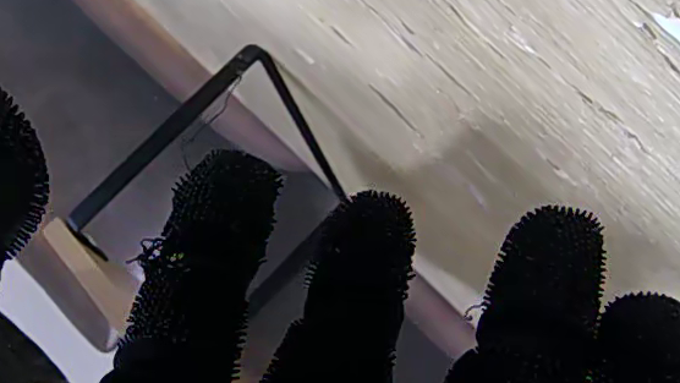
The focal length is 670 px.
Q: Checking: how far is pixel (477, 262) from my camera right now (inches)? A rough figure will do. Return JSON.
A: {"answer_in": 16}
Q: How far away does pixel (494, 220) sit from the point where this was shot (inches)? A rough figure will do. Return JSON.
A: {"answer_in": 13}
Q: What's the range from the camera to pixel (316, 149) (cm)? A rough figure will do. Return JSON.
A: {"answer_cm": 48}
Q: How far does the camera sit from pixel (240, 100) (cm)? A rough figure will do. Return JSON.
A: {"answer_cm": 54}
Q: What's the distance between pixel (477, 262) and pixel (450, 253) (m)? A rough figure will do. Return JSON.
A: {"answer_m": 0.03}
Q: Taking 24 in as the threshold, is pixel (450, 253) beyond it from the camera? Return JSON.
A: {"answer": false}
